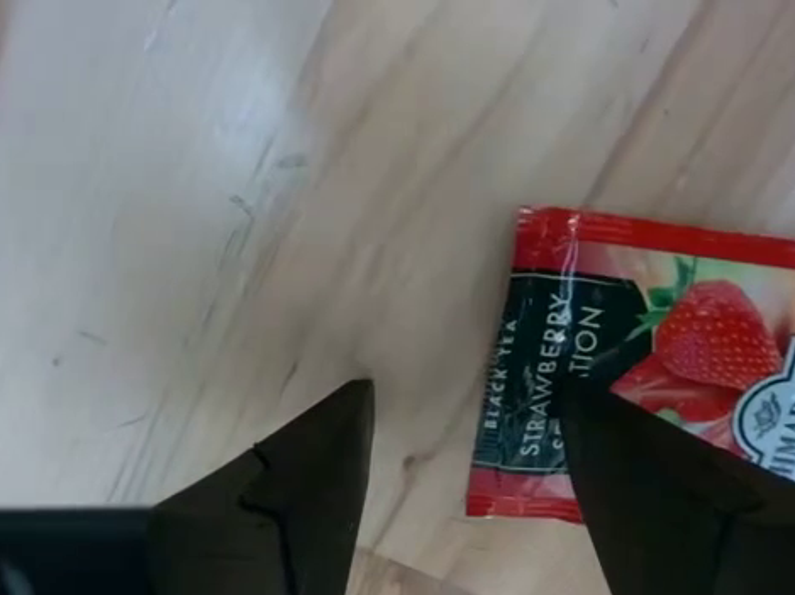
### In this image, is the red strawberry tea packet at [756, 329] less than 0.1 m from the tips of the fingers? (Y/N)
Y

